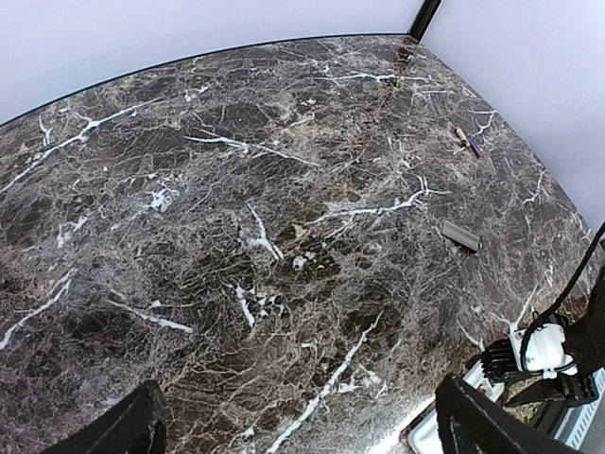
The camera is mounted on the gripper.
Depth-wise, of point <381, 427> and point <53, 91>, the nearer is point <381, 427>.
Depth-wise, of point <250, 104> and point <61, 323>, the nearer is point <61, 323>.
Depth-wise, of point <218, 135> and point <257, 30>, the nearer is point <218, 135>.
